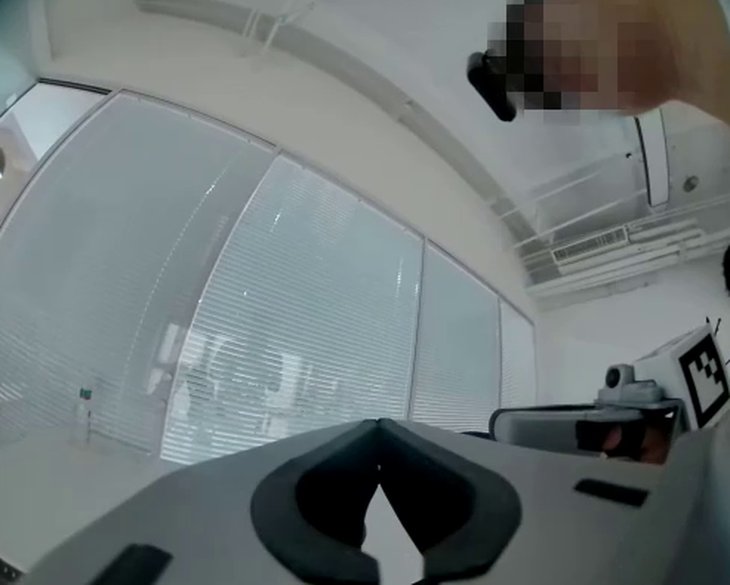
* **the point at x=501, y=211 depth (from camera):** 272 cm
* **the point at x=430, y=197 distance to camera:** 189 cm
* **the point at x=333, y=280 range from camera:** 112 cm
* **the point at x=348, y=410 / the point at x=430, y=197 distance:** 181 cm
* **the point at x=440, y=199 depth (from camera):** 199 cm
